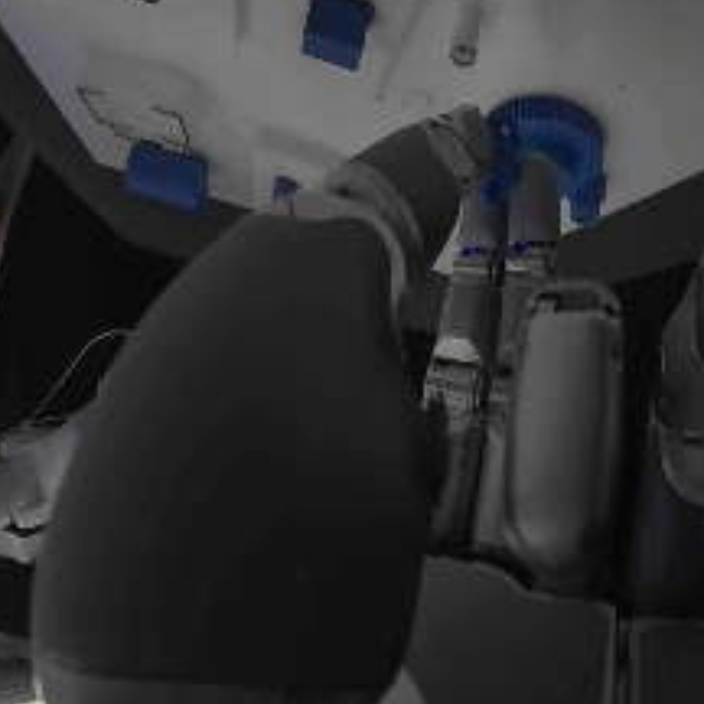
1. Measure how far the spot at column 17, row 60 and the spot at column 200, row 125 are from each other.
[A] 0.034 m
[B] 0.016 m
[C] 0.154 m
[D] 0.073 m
C
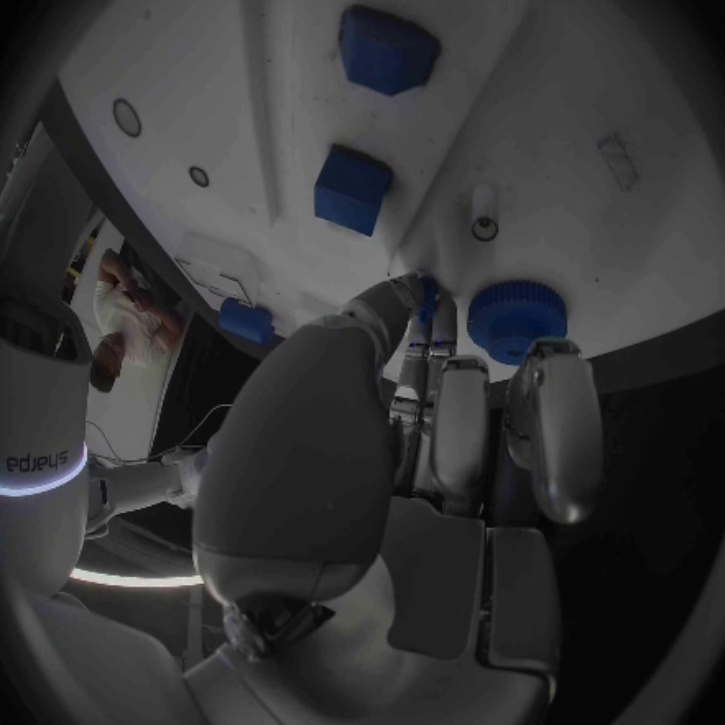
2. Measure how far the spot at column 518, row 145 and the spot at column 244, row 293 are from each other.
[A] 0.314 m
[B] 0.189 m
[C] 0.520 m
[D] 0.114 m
B
